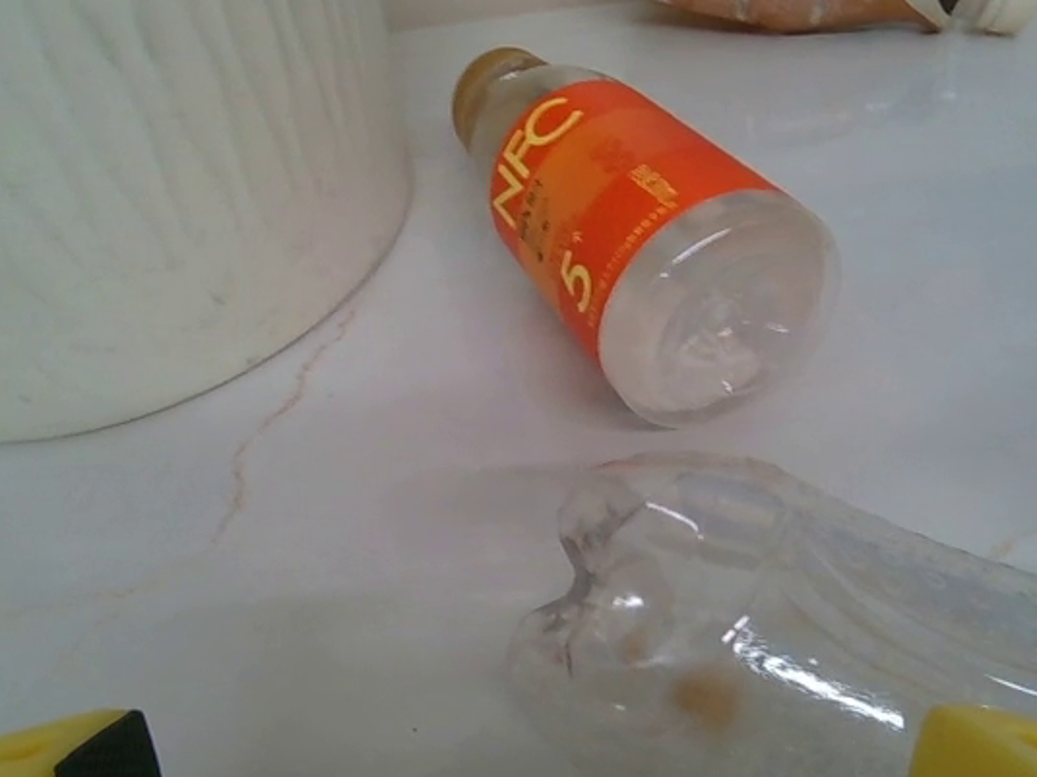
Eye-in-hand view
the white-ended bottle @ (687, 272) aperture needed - 53 mm
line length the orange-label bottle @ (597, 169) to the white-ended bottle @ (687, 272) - 36 mm
